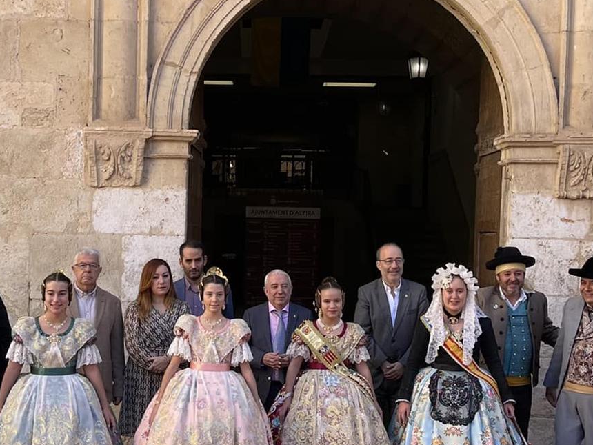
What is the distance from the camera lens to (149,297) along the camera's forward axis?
6293mm

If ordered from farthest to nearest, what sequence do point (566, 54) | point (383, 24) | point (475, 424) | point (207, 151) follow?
point (207, 151), point (383, 24), point (566, 54), point (475, 424)

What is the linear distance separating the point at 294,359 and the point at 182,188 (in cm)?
209

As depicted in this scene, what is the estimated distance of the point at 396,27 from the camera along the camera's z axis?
31.3 ft

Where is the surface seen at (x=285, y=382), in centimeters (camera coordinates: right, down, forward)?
(-6, 95, 588)

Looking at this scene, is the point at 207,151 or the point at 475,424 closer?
the point at 475,424

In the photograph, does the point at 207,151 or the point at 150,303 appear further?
the point at 207,151

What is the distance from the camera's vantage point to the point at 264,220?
11.9 metres

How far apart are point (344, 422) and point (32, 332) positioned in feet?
5.87

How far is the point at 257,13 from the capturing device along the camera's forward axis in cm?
1053

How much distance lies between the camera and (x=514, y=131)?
23.8 ft

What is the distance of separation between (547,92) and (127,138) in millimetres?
3118

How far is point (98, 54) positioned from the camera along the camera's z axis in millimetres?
7444

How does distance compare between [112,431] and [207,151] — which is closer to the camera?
[112,431]

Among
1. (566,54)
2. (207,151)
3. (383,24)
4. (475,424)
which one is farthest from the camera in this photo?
(207,151)

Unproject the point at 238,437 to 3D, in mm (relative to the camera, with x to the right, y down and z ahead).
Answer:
(-304, 1155, 5367)

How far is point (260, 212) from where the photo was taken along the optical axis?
11943 millimetres

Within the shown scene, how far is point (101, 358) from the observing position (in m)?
5.99

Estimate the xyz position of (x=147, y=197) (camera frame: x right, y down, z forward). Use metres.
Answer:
(-1.09, -0.18, 7.47)

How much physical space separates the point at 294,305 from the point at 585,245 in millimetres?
2435

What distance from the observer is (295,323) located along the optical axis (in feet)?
20.2

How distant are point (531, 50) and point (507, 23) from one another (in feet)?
0.88

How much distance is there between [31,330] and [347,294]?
29.4ft
